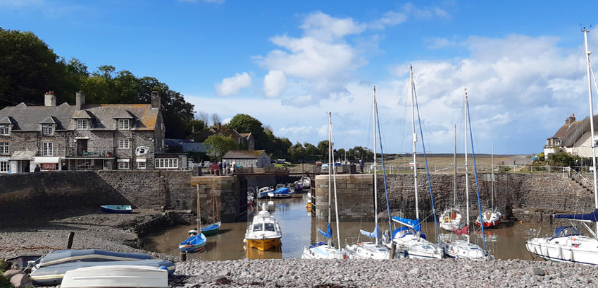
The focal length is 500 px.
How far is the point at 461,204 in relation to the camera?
36220mm

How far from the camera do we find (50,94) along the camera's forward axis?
45794mm

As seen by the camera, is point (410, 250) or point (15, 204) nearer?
point (410, 250)

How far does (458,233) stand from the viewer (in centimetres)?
2927

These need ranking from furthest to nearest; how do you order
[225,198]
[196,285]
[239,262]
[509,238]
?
[225,198] → [509,238] → [239,262] → [196,285]

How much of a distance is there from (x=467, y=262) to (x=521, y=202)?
76.5 ft

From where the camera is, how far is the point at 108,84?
6774 cm

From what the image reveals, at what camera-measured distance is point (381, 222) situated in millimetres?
34568

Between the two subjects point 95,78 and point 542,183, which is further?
point 95,78

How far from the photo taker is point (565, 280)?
46.6ft

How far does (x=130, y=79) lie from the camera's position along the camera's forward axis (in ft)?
239

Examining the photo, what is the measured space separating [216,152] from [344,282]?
5283cm

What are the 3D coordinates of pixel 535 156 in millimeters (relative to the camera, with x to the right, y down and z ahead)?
(28967, 1512, 59542)

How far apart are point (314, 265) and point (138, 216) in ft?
66.5

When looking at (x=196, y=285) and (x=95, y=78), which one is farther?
(x=95, y=78)

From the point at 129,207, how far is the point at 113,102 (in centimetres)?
3389

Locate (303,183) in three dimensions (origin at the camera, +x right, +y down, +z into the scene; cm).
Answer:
(70, 543, 6875)

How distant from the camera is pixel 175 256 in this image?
22.1 m

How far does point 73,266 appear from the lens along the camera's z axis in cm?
1302

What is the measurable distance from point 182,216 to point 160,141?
9.07 meters

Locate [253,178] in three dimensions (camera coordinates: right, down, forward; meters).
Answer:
(-5.51, 4.29, 61.17)

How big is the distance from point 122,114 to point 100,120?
6.63 ft

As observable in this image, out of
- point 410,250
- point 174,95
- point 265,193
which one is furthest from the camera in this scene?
point 174,95
